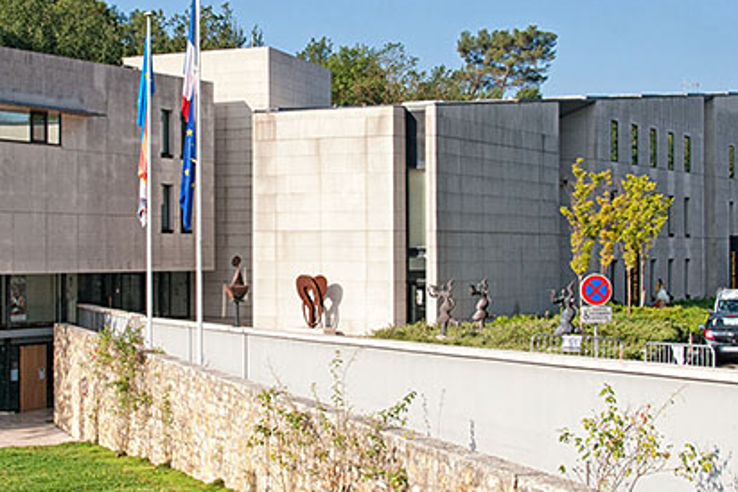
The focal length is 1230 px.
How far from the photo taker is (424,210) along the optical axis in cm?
3792

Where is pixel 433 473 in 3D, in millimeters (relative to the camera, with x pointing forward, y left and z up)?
(13792, -701, -2491)

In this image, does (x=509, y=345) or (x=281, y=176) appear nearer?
(x=509, y=345)

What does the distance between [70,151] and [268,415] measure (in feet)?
60.5

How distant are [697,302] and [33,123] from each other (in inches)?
1249

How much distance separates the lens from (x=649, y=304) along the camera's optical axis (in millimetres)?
50667

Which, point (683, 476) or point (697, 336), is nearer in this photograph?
point (683, 476)

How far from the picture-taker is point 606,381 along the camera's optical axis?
49.9ft

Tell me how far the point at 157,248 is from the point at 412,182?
8.09 m

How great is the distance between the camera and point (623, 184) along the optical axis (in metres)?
44.1

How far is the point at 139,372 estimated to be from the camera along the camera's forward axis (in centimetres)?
2483

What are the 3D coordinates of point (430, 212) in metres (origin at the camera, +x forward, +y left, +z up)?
(37.68, -1.84, 1.02)

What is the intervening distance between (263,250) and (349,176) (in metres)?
3.90

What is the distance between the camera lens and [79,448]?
2689 centimetres

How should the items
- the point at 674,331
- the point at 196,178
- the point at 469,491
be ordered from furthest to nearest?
the point at 674,331
the point at 196,178
the point at 469,491

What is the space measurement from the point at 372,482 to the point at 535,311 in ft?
97.2

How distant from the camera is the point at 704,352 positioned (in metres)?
30.7

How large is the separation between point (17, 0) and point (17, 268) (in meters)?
40.4

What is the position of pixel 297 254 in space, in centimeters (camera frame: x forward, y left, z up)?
(3906, 228, -25)

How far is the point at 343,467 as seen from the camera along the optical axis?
51.8 feet

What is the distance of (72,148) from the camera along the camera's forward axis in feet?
112

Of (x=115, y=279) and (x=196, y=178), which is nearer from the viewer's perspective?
(x=196, y=178)

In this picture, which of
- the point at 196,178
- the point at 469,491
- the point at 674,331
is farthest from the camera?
the point at 674,331
